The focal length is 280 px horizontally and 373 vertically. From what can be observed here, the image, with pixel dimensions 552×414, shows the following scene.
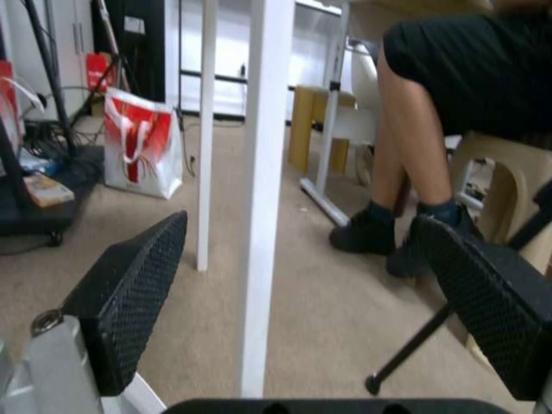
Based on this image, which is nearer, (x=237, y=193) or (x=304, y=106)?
(x=237, y=193)

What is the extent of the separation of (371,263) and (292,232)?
325 millimetres

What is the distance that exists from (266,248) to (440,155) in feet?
2.359

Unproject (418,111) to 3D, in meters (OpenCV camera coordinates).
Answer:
(0.405, -0.213, 0.791)

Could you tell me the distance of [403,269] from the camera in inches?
37.22

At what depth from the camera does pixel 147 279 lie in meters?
0.084

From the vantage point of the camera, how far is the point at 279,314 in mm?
778

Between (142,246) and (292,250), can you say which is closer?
(142,246)

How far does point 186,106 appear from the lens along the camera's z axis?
286.4 cm

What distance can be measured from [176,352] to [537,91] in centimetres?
96.1

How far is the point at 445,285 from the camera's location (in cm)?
10.5

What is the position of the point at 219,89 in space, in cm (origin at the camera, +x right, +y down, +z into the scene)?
(-58.7, -95.1, 291.3)

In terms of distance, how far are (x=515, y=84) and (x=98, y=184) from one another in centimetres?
154.3

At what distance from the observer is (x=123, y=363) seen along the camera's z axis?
7.3 cm

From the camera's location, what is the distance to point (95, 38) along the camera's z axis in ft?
7.841

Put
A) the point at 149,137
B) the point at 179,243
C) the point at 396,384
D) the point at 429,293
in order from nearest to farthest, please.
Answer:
the point at 179,243, the point at 396,384, the point at 429,293, the point at 149,137

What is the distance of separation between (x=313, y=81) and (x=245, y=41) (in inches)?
33.42

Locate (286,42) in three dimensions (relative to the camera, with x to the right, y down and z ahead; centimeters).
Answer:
(0.9, -11.5, 25.2)

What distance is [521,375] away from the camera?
2.91 inches

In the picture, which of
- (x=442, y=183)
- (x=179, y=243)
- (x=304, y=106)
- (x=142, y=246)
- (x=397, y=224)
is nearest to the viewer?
(x=142, y=246)

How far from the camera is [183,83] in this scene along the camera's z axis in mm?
2773

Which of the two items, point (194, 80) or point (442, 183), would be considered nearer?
point (442, 183)

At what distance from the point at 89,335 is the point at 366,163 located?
1.937 m
